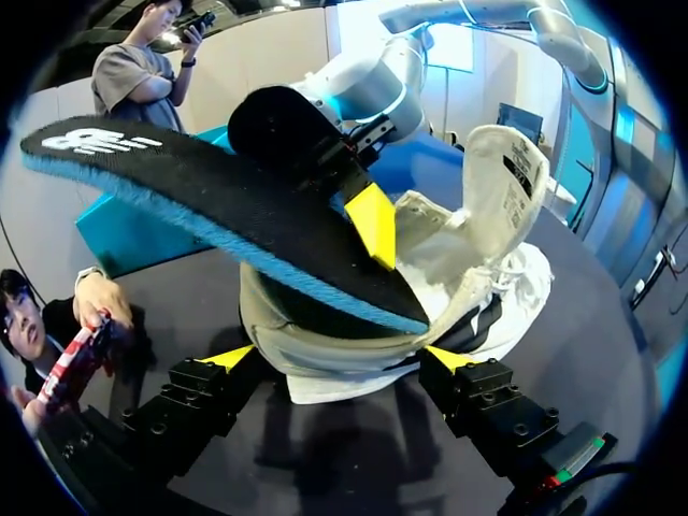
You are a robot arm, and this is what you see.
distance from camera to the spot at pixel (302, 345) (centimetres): 10.2
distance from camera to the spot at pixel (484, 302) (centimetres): 12.4
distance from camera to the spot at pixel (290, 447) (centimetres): 12.5
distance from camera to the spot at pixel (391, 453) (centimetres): 12.0
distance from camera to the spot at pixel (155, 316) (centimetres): 21.2
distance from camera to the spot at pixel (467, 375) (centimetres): 6.6
